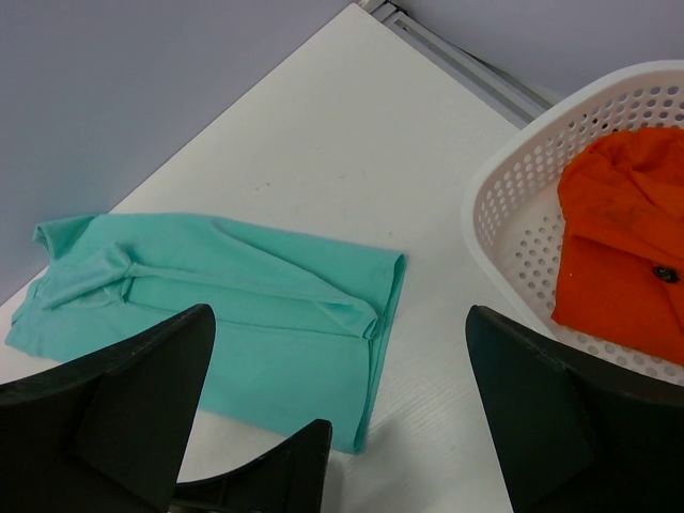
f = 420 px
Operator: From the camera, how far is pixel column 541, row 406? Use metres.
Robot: 0.091 metres
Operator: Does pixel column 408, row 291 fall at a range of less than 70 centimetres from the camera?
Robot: yes
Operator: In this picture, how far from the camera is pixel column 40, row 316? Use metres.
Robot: 0.629 metres
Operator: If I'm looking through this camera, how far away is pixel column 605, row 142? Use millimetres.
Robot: 363 millimetres
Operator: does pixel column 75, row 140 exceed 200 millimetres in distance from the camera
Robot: yes
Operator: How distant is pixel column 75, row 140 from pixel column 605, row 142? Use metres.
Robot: 0.617 metres
